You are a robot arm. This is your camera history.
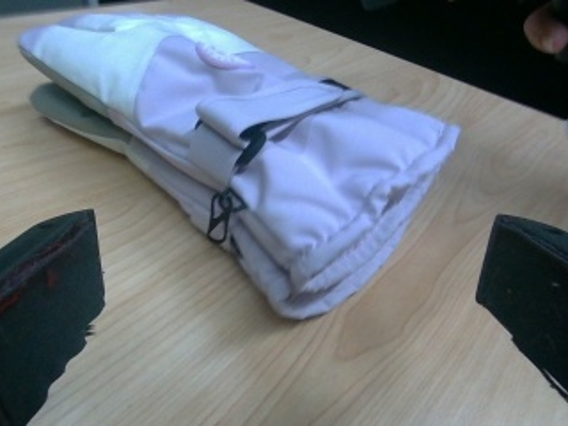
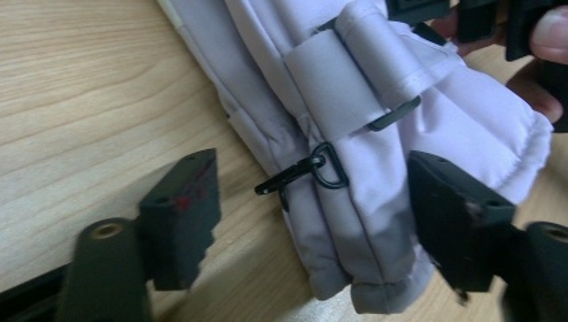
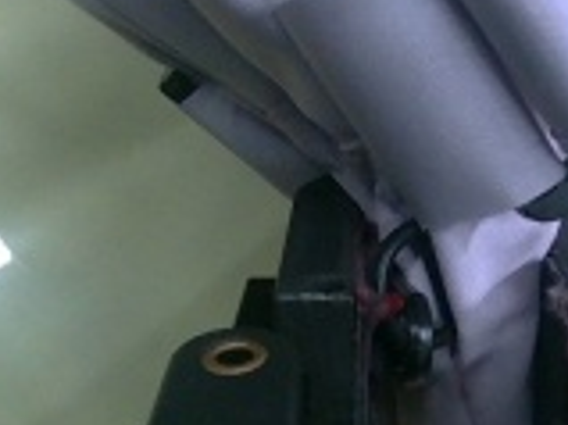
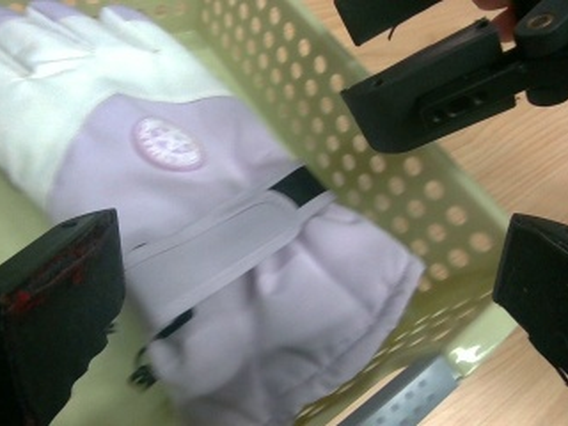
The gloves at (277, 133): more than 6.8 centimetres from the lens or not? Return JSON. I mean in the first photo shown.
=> {"estimate": true}
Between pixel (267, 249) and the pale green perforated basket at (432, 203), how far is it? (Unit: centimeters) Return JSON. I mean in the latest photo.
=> {"estimate_cm": 8.8}
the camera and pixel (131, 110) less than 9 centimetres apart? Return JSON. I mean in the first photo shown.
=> {"estimate": false}
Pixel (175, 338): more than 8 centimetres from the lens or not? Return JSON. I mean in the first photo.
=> {"estimate": true}
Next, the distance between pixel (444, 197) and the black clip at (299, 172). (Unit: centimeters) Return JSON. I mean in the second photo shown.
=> {"estimate_cm": 4.0}
